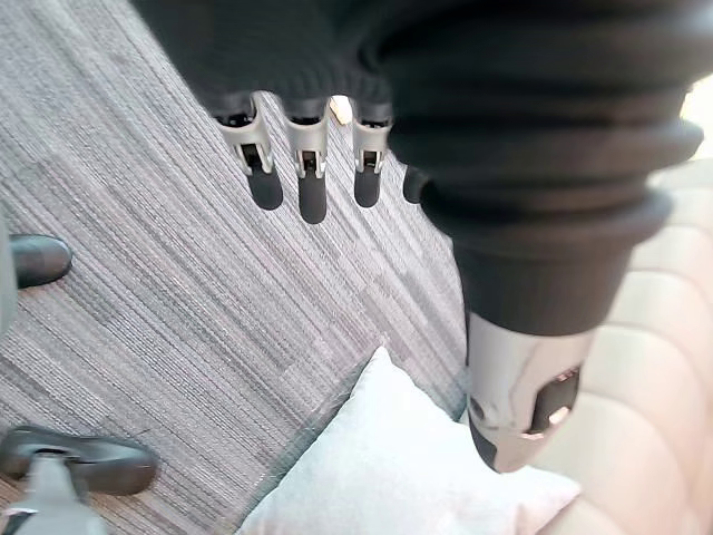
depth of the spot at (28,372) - 43.4 cm
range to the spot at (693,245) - 83.8 cm
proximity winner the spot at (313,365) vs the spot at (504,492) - the spot at (504,492)
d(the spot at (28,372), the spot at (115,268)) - 16.6 cm
